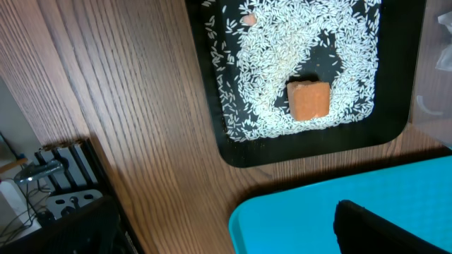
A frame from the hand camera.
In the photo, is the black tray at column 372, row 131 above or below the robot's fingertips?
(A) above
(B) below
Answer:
(A) above
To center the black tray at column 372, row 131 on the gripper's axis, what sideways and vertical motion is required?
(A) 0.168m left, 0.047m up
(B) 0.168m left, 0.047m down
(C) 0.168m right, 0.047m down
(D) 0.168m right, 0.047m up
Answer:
(C) 0.168m right, 0.047m down
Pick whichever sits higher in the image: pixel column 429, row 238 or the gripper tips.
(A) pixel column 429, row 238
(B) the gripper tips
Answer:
(B) the gripper tips
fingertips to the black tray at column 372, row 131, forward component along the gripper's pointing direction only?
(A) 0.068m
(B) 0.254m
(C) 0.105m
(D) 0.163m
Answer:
(D) 0.163m
